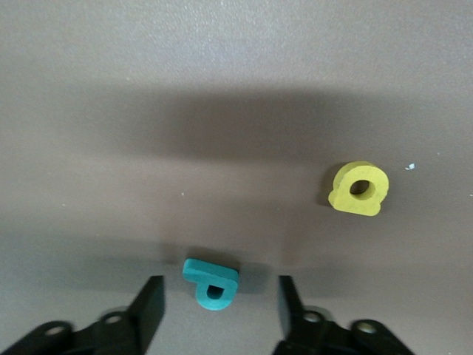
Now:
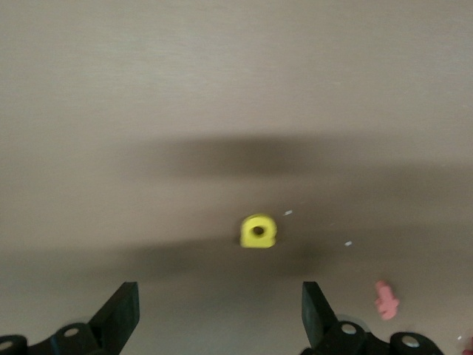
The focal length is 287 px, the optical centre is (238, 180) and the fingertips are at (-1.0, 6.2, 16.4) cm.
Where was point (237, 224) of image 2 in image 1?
[329, 173]
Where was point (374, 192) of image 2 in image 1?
out of view
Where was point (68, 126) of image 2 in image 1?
out of view
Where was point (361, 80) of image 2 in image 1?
out of view
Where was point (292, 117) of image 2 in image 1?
out of view
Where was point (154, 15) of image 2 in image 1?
out of view
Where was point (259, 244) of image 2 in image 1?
[361, 208]
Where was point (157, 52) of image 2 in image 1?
out of view
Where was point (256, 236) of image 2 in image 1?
[357, 196]
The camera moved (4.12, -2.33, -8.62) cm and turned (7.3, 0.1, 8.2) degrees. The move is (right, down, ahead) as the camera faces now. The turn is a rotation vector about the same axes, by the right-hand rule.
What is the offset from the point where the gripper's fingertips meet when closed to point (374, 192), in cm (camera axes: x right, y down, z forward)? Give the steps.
Match in image 1: out of view, so can't triangulate
Depth by eye ≈ 22.2 cm
Right of the camera = (x − centre x) × depth / focal length = (374 − 238) × 22.2 / 287 = 10.5 cm
Down from the camera = (y − centre y) × depth / focal length = (192 − 180) × 22.2 / 287 = 0.9 cm
Offset = (right, down, depth) − fingertips = (10.5, 0.9, 22.2) − (-1.0, 6.2, 16.4) = (11.5, -5.3, 5.8) cm
Between the fingers? no
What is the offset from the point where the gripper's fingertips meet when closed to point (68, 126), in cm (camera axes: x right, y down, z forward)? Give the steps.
Match in image 1: out of view, so can't triangulate
Depth by eye ≈ 19.9 cm
Right of the camera = (x − centre x) × depth / focal length = (68 − 238) × 19.9 / 287 = -11.8 cm
Down from the camera = (y − centre y) × depth / focal length = (126 − 180) × 19.9 / 287 = -3.7 cm
Offset = (right, down, depth) − fingertips = (-11.8, -3.7, 19.9) − (-1.0, 6.2, 16.4) = (-10.8, -9.9, 3.5) cm
Between the fingers? no
